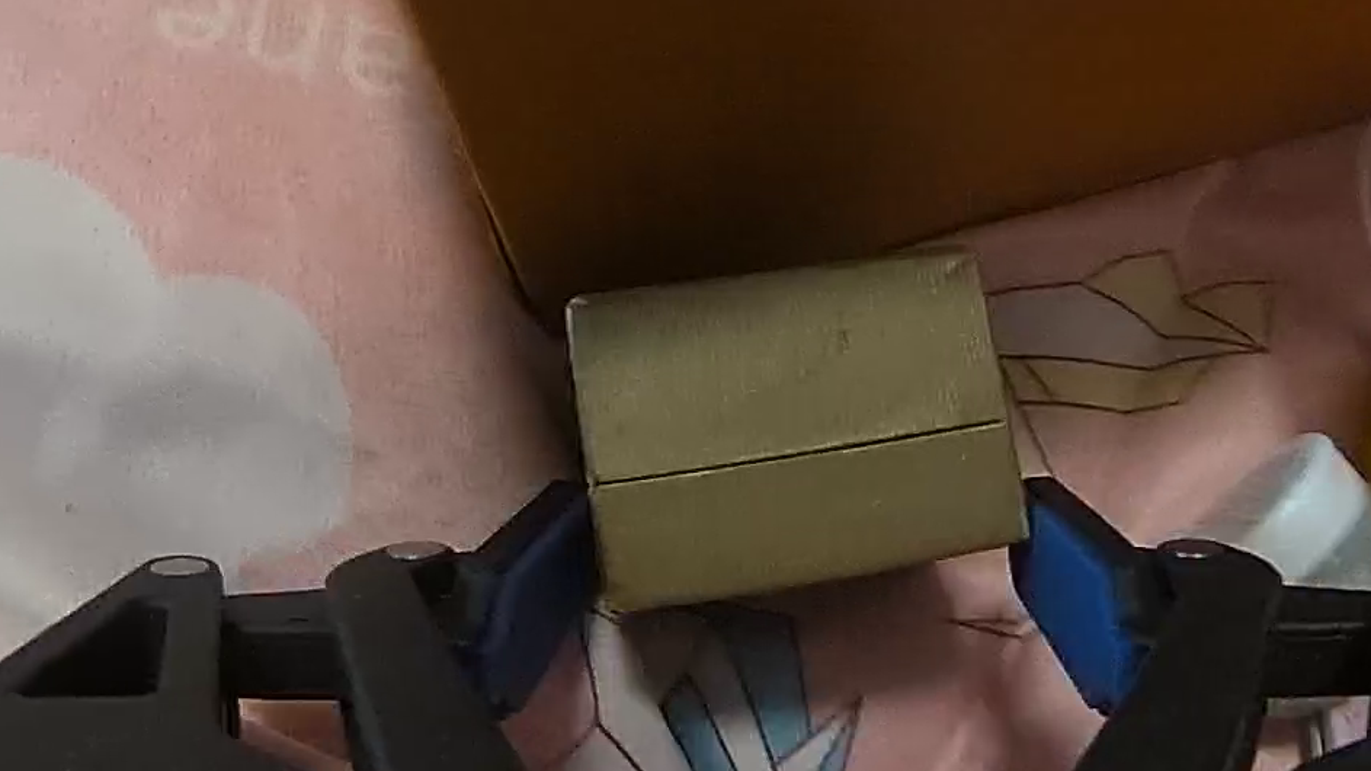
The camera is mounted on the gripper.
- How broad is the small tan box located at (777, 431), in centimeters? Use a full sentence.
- Edge to edge, the small tan box located at (777, 431) spans 5.5 centimeters.
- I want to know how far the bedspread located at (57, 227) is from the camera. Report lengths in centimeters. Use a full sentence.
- Relative to the camera, the bedspread located at (57, 227) sits at a depth of 12.7 centimeters.
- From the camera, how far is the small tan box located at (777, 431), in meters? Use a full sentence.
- The distance between the lens and the small tan box located at (777, 431) is 0.137 meters.
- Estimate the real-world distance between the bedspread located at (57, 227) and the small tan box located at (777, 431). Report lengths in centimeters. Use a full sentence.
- Between the bedspread located at (57, 227) and the small tan box located at (777, 431), the distance is 10.6 centimeters.
